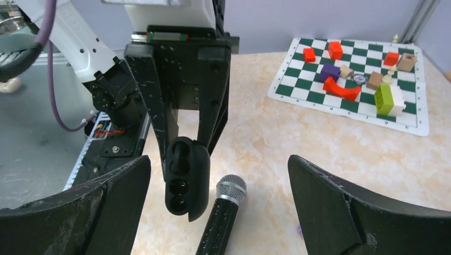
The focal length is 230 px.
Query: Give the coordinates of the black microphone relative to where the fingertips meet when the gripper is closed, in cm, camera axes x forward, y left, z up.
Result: [19.7, -0.1, -10.6]
